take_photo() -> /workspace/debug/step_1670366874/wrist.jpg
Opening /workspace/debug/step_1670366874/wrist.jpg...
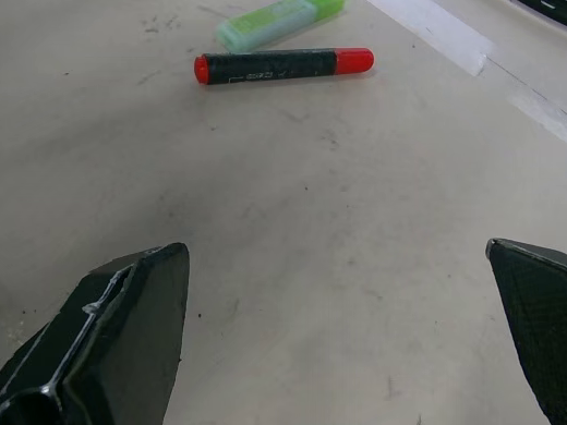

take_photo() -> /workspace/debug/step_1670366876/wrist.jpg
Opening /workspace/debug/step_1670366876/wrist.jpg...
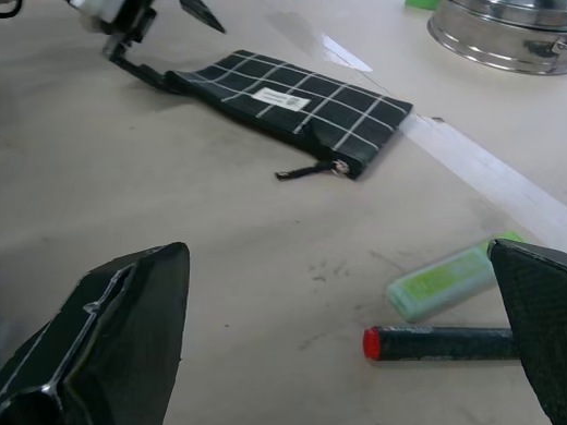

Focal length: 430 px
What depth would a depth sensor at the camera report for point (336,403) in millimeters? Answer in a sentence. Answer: Point (336,403) lies at roughly 204 mm from the camera.
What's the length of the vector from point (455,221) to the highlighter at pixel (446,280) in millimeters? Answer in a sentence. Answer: The distance separating point (455,221) and the highlighter at pixel (446,280) is roughly 63 mm.
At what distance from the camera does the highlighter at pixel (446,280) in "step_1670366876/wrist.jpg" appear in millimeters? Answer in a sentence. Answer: The highlighter at pixel (446,280) in "step_1670366876/wrist.jpg" sits 254 mm from the camera.
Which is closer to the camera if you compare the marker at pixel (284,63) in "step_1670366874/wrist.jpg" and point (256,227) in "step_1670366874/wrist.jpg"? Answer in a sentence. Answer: Weighing the marker at pixel (284,63) in "step_1670366874/wrist.jpg" against point (256,227) in "step_1670366874/wrist.jpg" for camera distance, the nearer is point (256,227) in "step_1670366874/wrist.jpg".
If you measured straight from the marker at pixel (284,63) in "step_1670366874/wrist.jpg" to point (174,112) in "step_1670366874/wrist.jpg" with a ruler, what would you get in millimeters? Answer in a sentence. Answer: The direct distance between the marker at pixel (284,63) in "step_1670366874/wrist.jpg" and point (174,112) in "step_1670366874/wrist.jpg" works out to 71 mm.
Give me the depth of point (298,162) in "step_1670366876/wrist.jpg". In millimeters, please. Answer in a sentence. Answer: The estimated depth of point (298,162) in "step_1670366876/wrist.jpg" from the camera is 338 mm.
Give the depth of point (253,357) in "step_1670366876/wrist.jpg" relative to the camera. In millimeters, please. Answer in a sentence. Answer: The distance between the lens and point (253,357) in "step_1670366876/wrist.jpg" is 218 mm.
